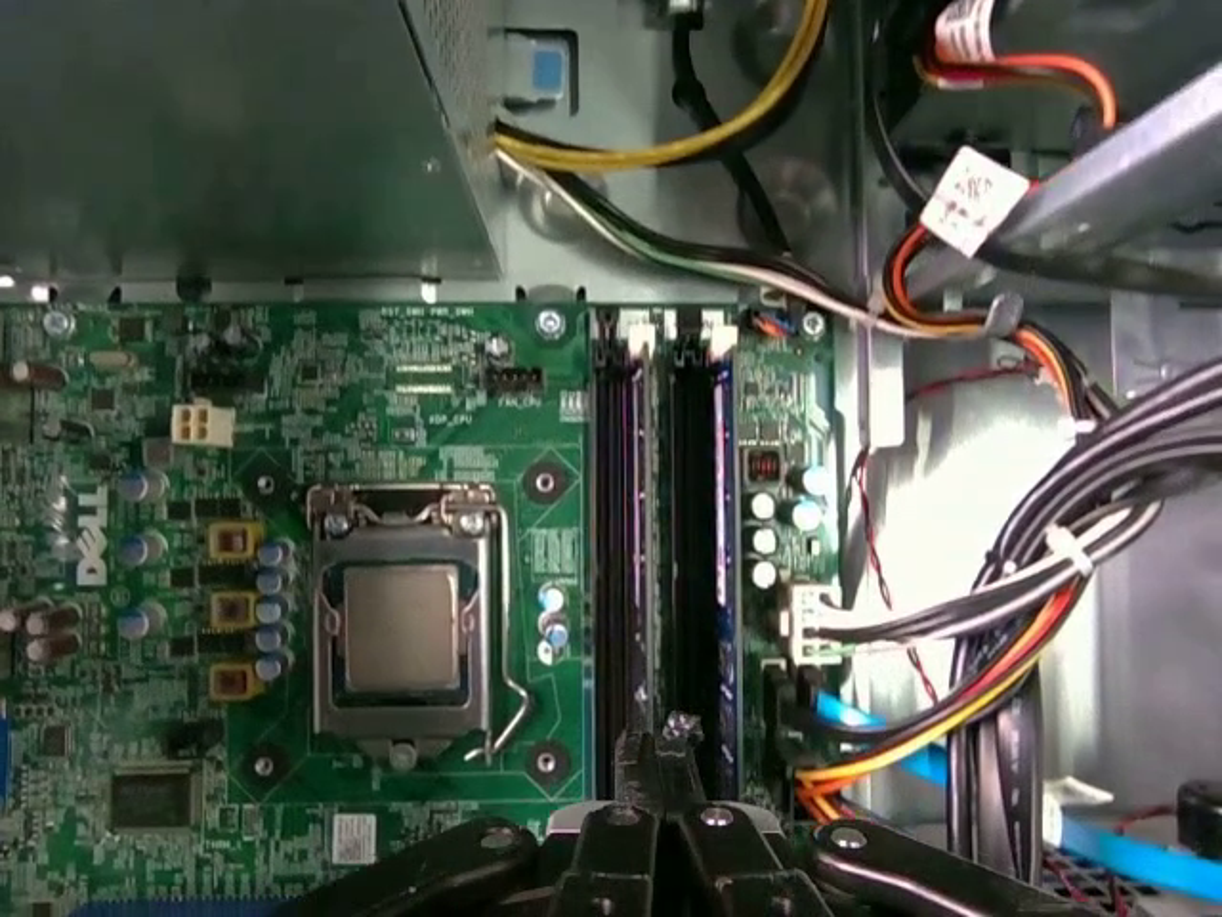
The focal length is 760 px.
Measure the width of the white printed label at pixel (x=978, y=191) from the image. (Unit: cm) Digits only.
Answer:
1.4
